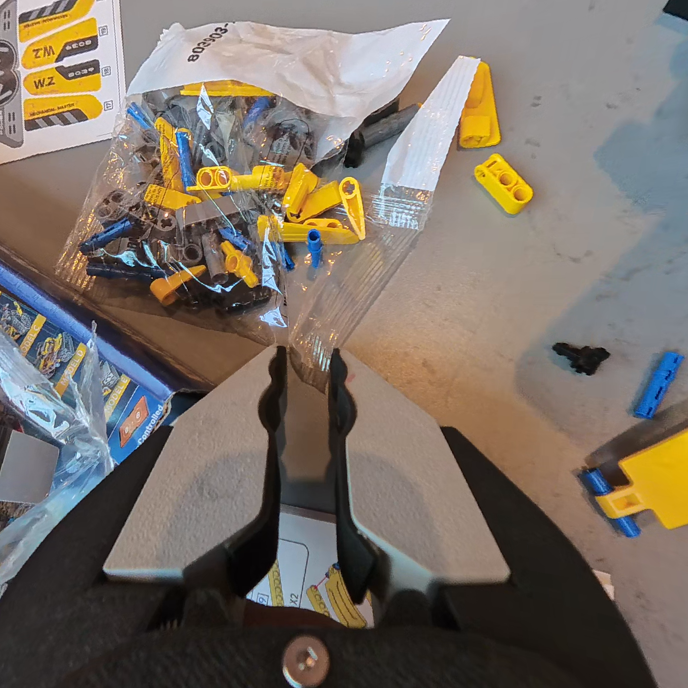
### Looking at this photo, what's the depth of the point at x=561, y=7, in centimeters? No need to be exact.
around 18 centimeters

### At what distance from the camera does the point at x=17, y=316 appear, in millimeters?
around 106 millimeters

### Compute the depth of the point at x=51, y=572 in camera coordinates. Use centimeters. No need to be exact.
around 6 centimeters

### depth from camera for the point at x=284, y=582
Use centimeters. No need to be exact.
around 14 centimeters

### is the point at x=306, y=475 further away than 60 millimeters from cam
yes

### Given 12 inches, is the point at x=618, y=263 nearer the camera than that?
yes

